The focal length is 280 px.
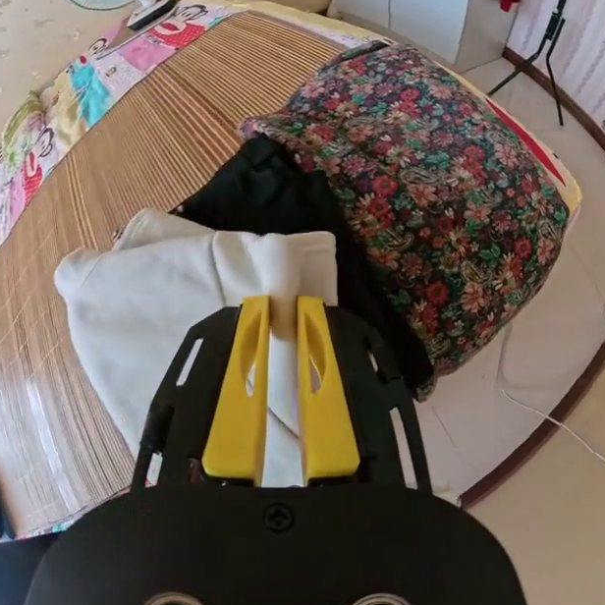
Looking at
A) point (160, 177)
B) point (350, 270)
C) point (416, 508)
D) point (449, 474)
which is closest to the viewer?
point (416, 508)

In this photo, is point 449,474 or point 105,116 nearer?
point 105,116

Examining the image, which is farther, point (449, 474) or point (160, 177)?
point (449, 474)

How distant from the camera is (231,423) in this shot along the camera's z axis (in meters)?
0.07

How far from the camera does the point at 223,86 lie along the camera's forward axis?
1.255ft

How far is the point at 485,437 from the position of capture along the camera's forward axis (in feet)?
2.26

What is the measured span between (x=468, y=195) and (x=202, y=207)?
0.875 ft

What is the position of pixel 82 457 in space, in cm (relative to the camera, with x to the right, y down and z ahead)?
(-35.6, 25.5, 31.6)

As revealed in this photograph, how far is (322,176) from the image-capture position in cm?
23.9

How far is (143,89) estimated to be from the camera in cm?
43.1

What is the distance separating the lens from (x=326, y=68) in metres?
0.31

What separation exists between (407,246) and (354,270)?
6.1cm

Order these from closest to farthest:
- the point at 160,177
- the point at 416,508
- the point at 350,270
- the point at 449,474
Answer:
the point at 416,508 → the point at 350,270 → the point at 160,177 → the point at 449,474

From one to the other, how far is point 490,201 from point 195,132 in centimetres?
42.3

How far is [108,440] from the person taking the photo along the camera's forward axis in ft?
1.03

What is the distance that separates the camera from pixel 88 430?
322mm

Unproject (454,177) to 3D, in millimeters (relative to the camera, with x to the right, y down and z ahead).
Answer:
(156, -126, 242)

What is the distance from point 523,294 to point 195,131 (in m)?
0.51

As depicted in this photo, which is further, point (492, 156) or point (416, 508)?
point (492, 156)

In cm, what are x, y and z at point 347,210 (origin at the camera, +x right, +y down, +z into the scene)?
(4.3, -8.6, 25.0)

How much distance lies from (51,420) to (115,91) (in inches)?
29.63

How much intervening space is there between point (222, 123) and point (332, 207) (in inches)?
10.87

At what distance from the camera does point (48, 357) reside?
360 millimetres
